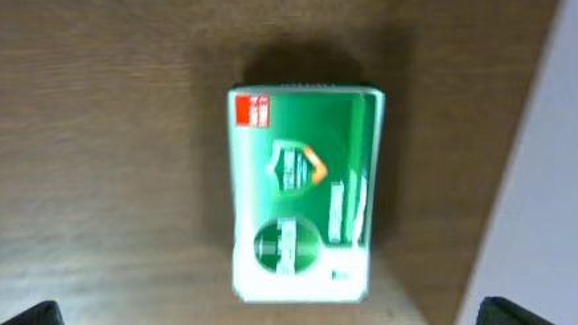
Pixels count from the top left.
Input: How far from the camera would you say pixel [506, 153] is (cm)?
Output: 19.0 cm
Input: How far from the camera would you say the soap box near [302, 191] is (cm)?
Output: 16.3 cm
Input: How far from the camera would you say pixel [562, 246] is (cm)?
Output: 20.1 cm
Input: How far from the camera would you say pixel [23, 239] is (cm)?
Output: 19.9 cm
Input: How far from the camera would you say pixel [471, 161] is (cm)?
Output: 19.0 cm
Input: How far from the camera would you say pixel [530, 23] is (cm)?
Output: 17.3 cm
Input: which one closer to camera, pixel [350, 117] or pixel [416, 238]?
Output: pixel [350, 117]
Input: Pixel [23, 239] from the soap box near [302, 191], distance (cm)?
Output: 13.8 cm
